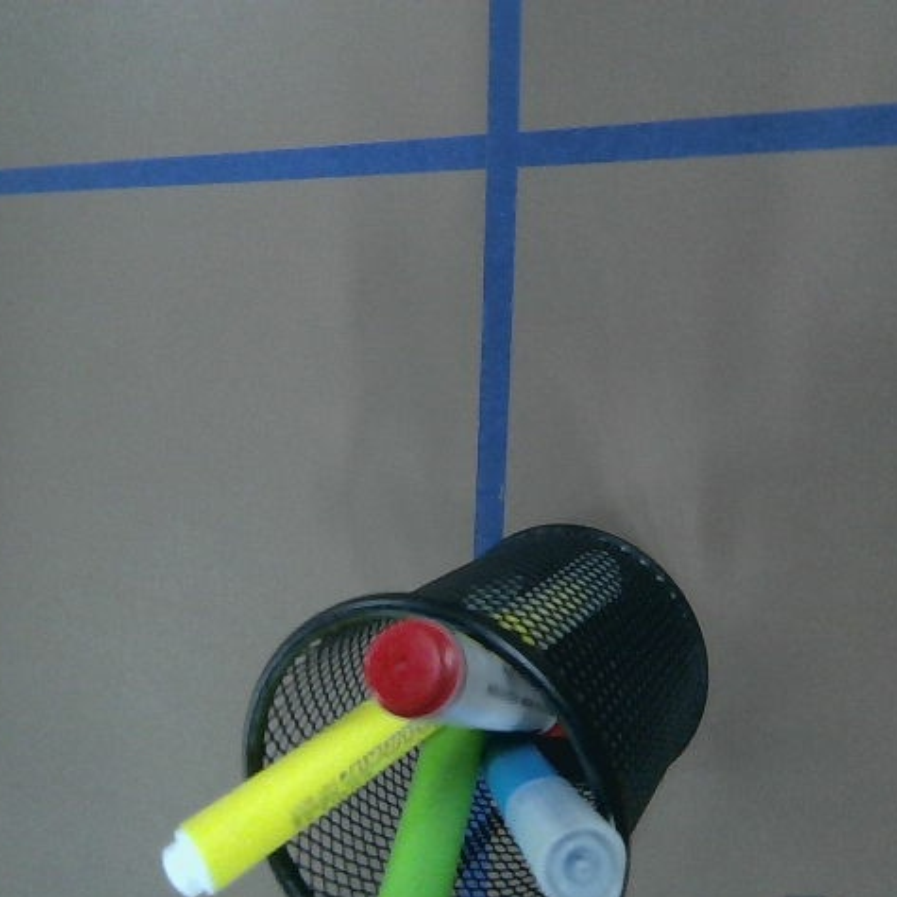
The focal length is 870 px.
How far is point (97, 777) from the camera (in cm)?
36.8
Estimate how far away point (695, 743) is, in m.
0.25
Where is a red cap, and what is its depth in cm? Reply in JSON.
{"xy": [416, 660], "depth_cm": 14.1}
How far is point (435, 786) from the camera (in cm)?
21.1
